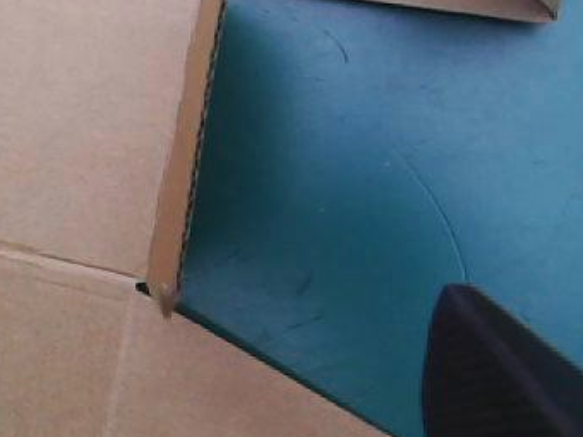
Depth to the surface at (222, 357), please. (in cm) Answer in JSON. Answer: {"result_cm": 26.5}
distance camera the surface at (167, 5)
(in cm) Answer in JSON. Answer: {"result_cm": 26.0}
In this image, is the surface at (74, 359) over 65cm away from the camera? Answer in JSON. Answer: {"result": false}
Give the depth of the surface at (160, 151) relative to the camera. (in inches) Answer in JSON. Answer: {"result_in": 10.3}
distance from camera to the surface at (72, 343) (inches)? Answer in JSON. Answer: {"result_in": 10.6}
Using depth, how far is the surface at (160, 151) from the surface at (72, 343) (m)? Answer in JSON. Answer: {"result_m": 0.067}
